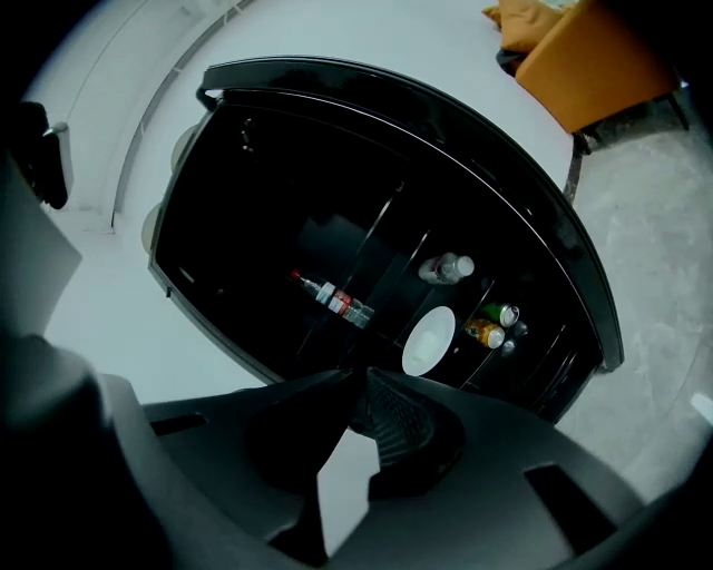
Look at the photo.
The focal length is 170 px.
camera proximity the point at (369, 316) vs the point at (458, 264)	the point at (458, 264)
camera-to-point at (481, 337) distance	34.8 centimetres
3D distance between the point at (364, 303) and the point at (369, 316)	4.1 centimetres
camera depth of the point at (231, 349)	20.7 centimetres
